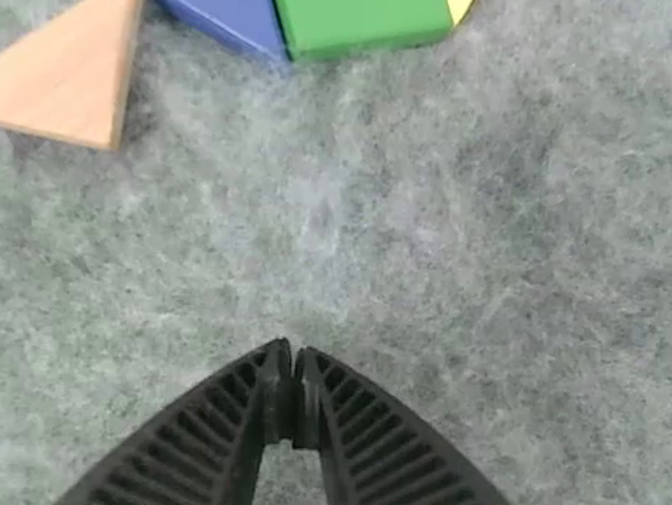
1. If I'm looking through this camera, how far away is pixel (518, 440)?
Close to 14.2 cm.
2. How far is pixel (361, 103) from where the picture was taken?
Approximately 13.9 cm.
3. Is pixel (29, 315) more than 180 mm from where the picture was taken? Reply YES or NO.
NO
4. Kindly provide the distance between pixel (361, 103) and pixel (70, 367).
I get 8.0 cm.
